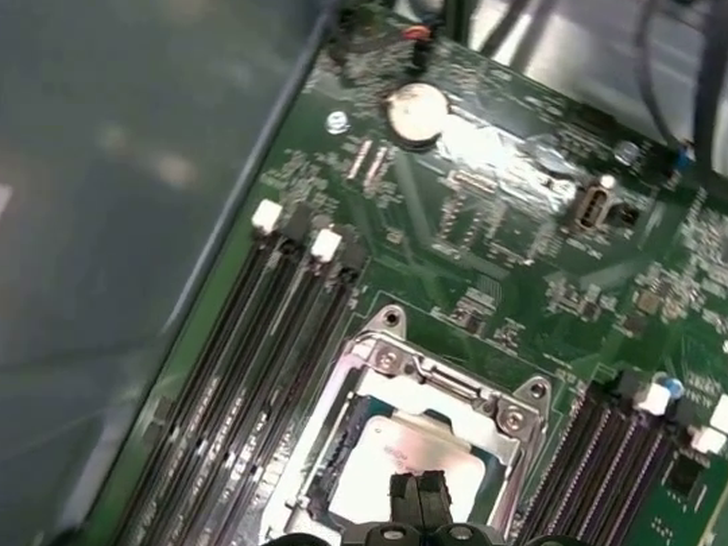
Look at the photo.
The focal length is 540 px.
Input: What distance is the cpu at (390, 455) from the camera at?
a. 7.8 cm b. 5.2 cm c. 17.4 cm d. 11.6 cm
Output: c
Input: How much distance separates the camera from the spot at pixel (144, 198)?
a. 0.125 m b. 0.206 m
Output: a
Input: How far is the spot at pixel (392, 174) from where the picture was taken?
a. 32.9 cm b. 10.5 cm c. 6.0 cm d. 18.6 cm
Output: d
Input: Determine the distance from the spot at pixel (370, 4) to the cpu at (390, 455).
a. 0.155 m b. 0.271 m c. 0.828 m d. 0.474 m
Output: a
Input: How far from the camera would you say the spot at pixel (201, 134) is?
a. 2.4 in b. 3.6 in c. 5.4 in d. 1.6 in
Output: c
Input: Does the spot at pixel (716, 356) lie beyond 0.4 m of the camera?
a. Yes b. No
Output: b
